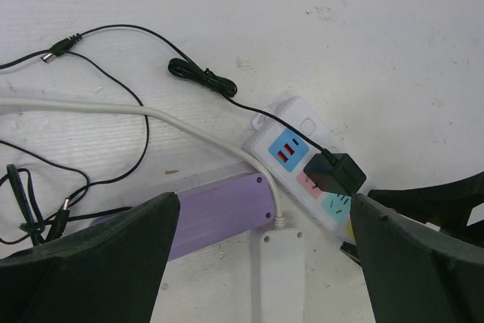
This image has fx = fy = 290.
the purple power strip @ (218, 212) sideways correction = Left 1.8 inches
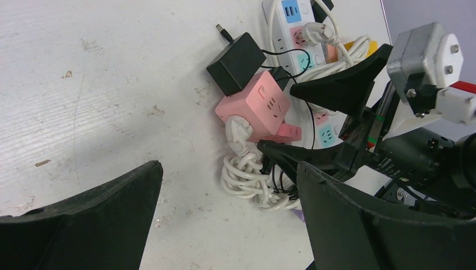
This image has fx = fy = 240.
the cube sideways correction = Right 1.0 inches
